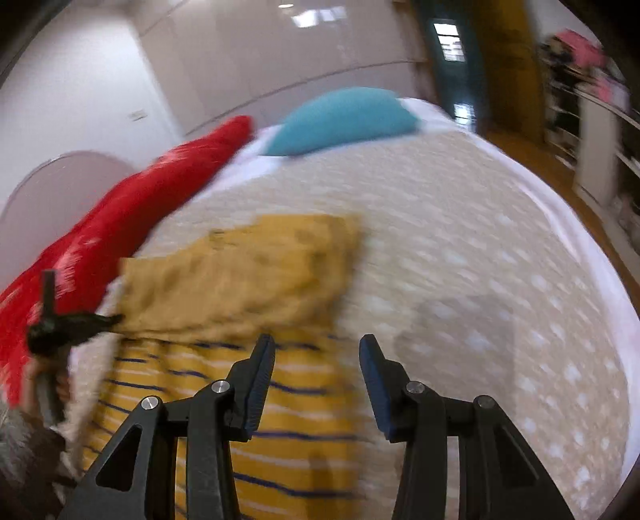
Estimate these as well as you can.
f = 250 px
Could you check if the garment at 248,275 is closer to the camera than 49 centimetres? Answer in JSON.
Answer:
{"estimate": true}
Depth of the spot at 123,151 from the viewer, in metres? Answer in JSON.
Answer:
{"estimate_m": 1.282}
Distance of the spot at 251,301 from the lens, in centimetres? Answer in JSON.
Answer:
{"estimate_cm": 25.3}
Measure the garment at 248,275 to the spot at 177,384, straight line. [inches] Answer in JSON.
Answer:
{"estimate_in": 6.0}
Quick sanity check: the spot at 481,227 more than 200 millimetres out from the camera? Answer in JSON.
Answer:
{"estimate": true}
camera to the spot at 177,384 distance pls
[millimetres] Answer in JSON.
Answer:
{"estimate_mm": 227}
